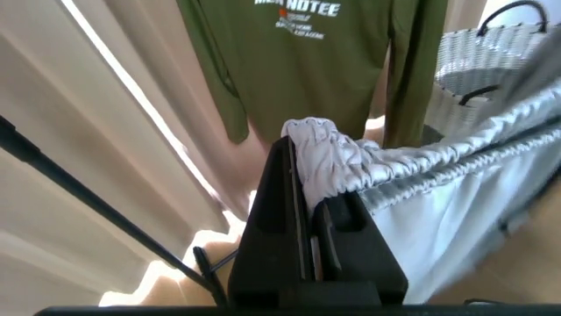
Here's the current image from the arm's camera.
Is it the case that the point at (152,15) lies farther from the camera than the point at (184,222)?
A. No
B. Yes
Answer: A
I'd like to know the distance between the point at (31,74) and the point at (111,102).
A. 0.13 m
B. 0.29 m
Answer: A
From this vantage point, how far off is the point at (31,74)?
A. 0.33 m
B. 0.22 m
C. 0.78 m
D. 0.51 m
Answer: D
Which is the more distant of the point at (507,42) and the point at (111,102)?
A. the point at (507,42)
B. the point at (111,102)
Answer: A
